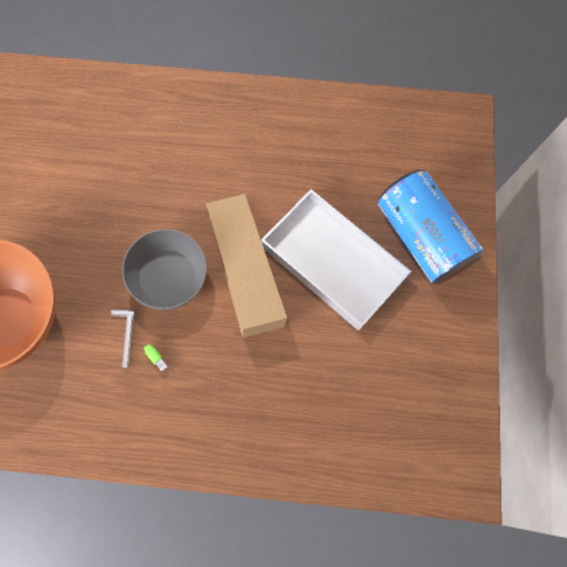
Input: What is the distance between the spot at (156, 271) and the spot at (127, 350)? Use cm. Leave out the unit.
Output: 10
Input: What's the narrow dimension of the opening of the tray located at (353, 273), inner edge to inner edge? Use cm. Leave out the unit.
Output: 8
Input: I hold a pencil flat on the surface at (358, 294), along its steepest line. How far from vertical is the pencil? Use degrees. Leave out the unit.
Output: 90
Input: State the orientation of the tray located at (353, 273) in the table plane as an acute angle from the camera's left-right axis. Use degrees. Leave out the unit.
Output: 42
